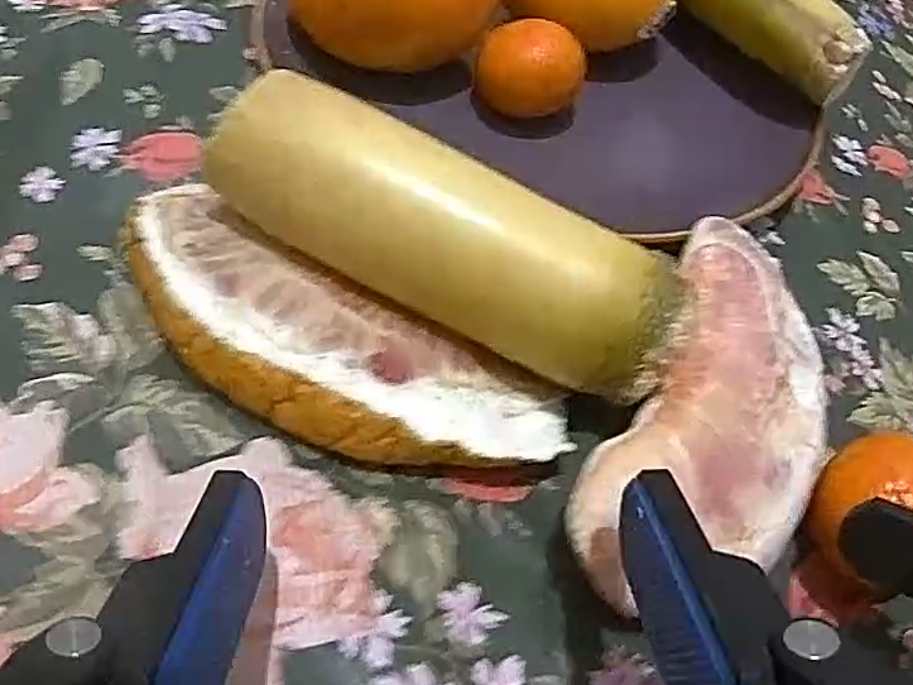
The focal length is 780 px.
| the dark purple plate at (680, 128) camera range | 25 centimeters |
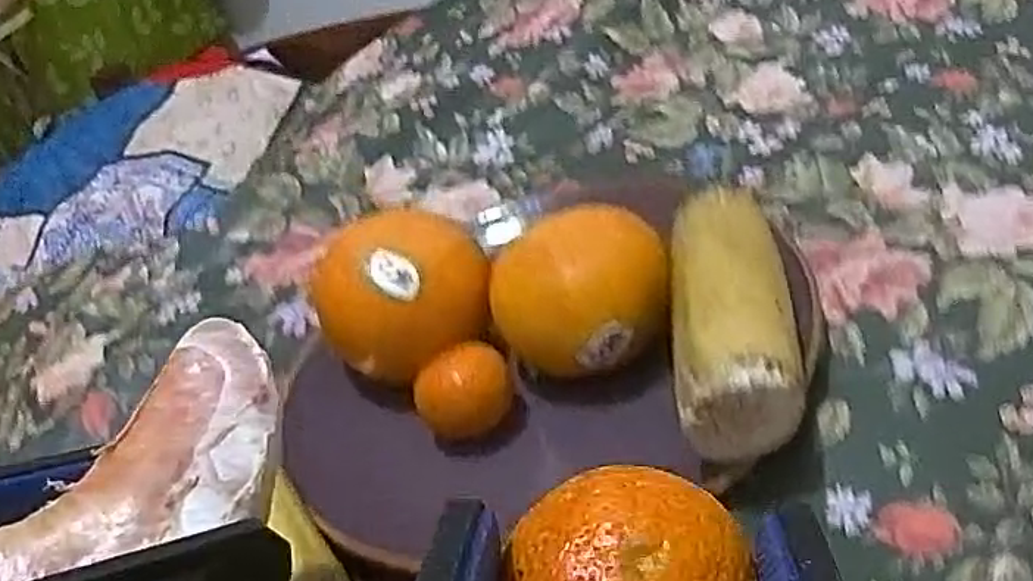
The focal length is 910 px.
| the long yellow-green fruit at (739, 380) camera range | 23 centimeters |
